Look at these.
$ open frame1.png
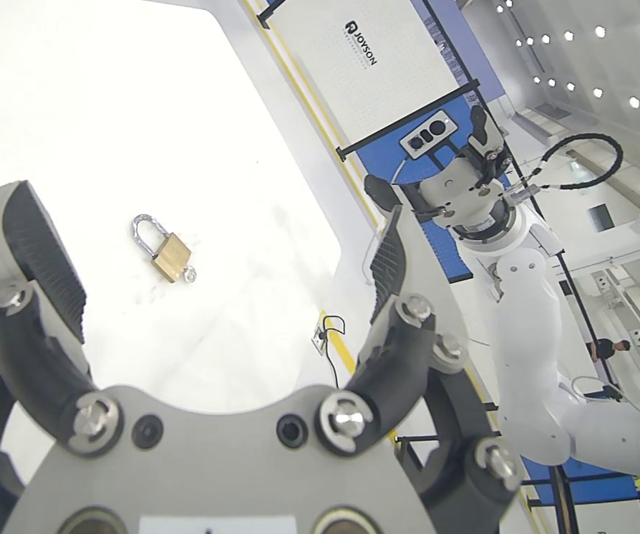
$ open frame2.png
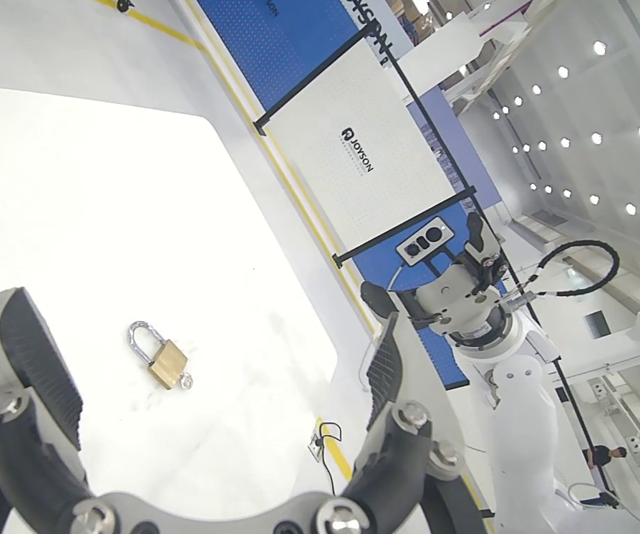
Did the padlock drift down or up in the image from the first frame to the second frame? down
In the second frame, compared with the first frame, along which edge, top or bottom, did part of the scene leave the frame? bottom
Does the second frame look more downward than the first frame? no
